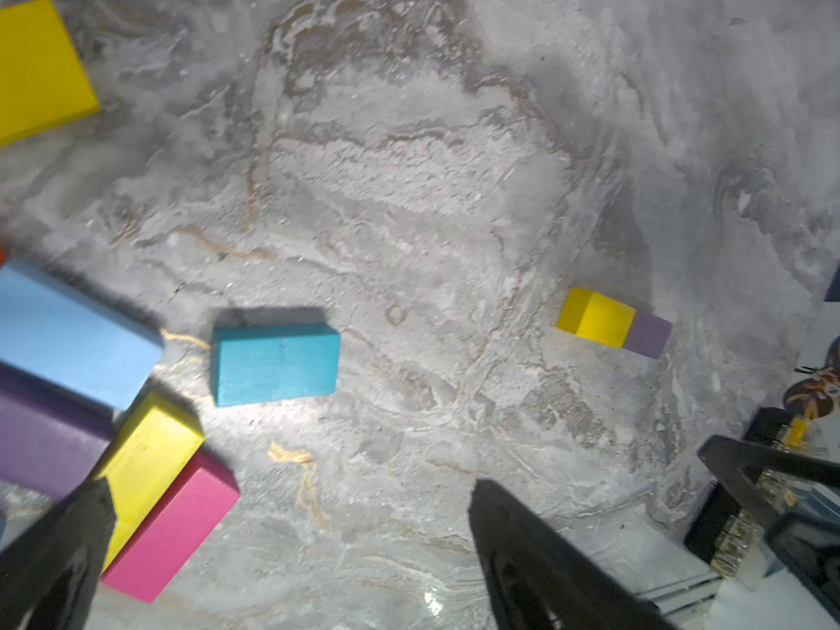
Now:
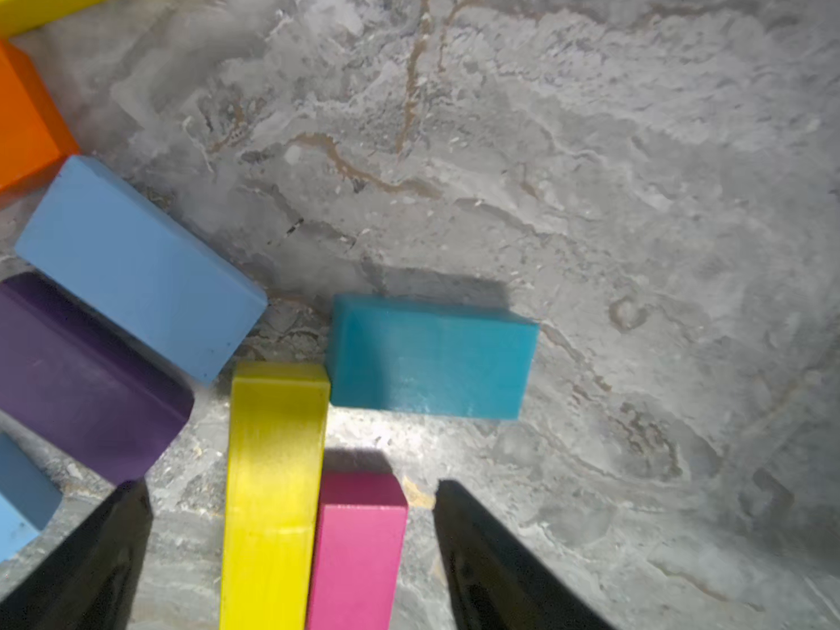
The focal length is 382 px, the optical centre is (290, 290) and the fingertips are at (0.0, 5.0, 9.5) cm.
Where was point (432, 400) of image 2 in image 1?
[282, 391]
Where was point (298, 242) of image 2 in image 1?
[183, 298]
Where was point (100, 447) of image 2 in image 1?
[44, 472]
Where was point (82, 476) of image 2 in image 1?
[20, 501]
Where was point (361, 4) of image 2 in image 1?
[212, 139]
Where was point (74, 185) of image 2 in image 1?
[8, 286]
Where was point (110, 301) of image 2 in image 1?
[43, 364]
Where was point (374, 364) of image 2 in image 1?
[243, 374]
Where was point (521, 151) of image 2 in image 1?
[323, 224]
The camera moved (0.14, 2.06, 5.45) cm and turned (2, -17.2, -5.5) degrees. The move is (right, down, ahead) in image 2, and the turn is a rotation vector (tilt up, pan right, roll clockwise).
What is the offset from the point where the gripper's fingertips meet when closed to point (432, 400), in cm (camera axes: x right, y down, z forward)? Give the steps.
In image 1: (282, 391)
Lens distortion: small
With the camera's turn undone = (282, 391) rotated by (-2, 17.2, 5.5) degrees = (389, 414)
Shift in x = 389 - 432 = -43 px
Pixels from centre = 389 - 290 = 99 px
Depth = (focal length * move right - pixels from centre * move ahead) / shift = (382 * 0.14 - 99 * 5.45) / (-43) = (53.48 - 539.55) / (-43) = -486.07 / (-43) = 11.3 cm
Right of the camera ≈ 4.2 cm
Down from the camera ≈ 3.1 cm
Offset = (right, down, depth) - fingertips = (4.2, 3.1, 11.3) - (0.0, 5.0, 9.5) = (4.2, -1.9, 1.8) cm
Would the fingertips close on that exact spot? no
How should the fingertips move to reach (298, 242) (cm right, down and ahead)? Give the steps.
In image 1: (183, 298)
Lens distortion: small
With the camera's turn undone = (183, 298) rotated by (-2, 17.2, 5.5) degrees = (299, 306)
Shift in y = 306 - 242 = 64 px
Pixels from centre = 306 - 290 = 16 px
Depth = (focal length * move down - pixels from centre * move ahead) / shift = (382 * 2.06 - 16 * 5.45) / 64 = (786.92 - 87.2) / 64 = 699.72 / 64 = 10.9 cm
Right of the camera = (x - centre x) * depth / focal length = (298 - 290) * 10.9 / 382 = 0.2 cm
Down from the camera = (y - centre y) * depth / focal length = (242 - 290) * 10.9 / 382 = -1.4 cm
Offset = (right, down, depth) - fingertips = (0.2, -1.4, 10.9) - (0.0, 5.0, 9.5) = (0.2, -6.4, 1.4) cm
Would the fingertips close on that exact spot? no
